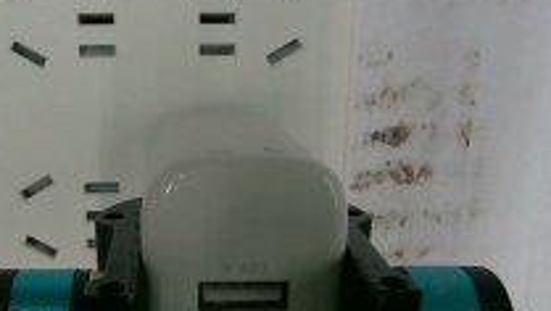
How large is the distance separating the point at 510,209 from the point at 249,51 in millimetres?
101

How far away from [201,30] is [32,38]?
0.03 m

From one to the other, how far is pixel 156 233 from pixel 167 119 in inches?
1.64

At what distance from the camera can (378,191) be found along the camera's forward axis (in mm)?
170

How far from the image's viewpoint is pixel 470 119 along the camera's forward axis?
0.17m

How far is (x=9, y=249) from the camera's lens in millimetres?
119

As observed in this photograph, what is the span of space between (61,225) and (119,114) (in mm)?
28

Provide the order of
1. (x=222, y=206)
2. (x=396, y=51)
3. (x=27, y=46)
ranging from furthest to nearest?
1. (x=396, y=51)
2. (x=27, y=46)
3. (x=222, y=206)

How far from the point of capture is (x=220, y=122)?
120 mm

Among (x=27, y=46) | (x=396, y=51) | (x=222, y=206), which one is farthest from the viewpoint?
(x=396, y=51)

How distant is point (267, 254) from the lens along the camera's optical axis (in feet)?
0.28

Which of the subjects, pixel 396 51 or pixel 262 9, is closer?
pixel 262 9

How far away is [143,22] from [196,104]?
20mm

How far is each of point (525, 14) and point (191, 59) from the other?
9.9cm

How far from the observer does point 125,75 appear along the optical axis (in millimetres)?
116

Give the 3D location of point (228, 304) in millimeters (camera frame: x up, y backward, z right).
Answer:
(-23, -88, -7)

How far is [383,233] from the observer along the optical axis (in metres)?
0.17

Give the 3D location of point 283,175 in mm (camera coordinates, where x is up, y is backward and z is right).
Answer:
(-3, -85, 1)

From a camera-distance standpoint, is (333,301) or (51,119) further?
(51,119)

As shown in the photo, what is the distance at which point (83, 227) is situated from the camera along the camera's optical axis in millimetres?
122

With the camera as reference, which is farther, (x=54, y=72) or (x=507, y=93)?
(x=507, y=93)

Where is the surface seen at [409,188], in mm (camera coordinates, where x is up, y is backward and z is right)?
(-10, -172, 37)

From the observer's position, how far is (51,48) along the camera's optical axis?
111 millimetres
